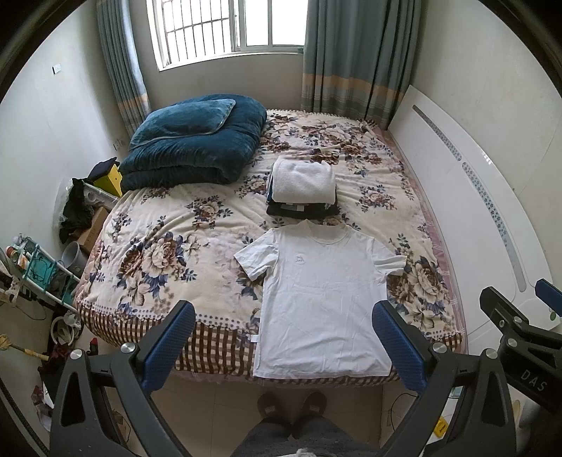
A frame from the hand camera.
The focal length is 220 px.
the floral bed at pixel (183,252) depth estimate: 81.4 centimetres
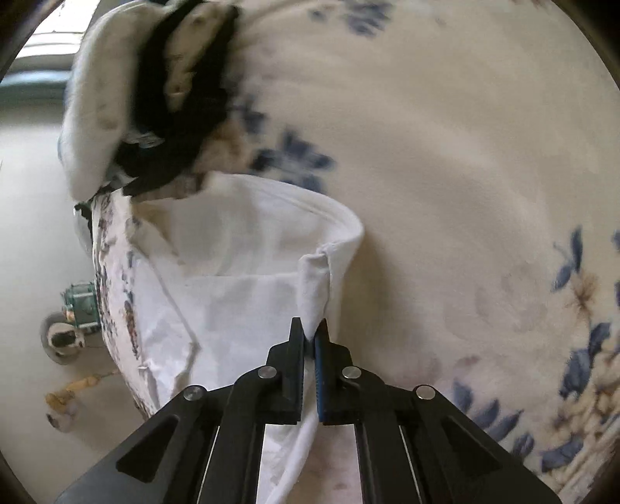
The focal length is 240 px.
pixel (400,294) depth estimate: 14.3 centimetres
